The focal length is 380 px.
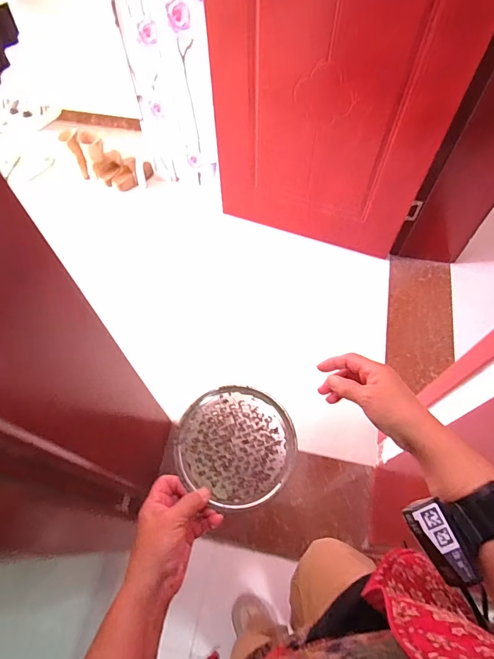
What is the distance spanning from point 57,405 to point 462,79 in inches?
51.30

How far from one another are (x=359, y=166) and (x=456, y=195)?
0.46m

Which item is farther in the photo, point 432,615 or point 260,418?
point 260,418

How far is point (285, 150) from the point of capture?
4.779 ft

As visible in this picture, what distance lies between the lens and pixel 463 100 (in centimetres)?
110.5

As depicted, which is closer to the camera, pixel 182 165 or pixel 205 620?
pixel 205 620

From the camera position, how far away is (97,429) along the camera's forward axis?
900 mm

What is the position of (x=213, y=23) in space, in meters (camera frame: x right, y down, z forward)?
(-0.103, -0.947, 1.185)

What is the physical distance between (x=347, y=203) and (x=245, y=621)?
1457mm

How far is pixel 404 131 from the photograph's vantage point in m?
1.22

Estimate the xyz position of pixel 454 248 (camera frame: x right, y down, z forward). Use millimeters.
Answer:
(899, -352, 1657)

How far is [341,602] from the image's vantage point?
16.50 inches

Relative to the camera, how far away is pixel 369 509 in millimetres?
1238

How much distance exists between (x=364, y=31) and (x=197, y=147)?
3.002 feet

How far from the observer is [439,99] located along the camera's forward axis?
110.0 centimetres

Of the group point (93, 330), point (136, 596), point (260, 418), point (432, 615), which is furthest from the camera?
point (93, 330)

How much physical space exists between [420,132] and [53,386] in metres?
1.26

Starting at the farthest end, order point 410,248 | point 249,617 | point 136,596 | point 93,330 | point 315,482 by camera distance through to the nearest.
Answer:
1. point 410,248
2. point 315,482
3. point 249,617
4. point 93,330
5. point 136,596

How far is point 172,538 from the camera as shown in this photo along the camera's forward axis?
0.38 m

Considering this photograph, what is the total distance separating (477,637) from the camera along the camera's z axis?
0.24 metres

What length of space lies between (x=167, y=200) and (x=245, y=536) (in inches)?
61.72

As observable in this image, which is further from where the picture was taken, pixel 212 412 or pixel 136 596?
pixel 212 412

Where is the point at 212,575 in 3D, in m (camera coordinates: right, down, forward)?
(-0.105, 0.756, 1.176)
